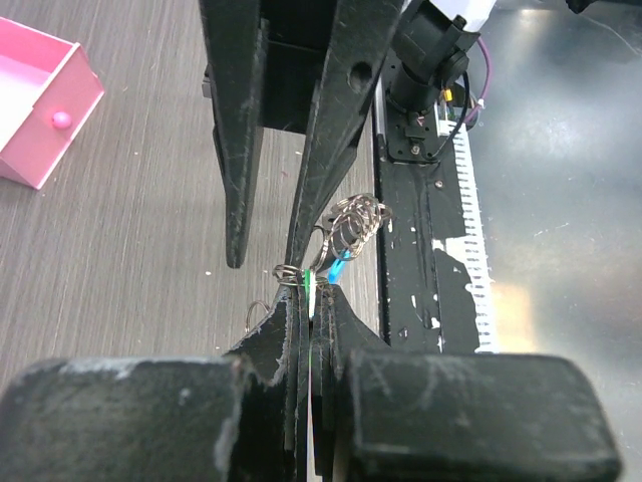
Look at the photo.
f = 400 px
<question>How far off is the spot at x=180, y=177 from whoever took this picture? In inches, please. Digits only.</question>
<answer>18.2</answer>
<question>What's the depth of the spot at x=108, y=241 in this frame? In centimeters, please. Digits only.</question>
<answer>42.5</answer>
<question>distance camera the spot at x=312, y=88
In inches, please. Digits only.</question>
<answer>6.9</answer>
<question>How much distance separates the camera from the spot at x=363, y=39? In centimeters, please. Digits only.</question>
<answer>12.9</answer>
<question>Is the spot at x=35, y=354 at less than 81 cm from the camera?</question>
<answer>Yes</answer>
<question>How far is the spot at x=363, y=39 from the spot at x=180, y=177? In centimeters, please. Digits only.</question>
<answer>37.9</answer>
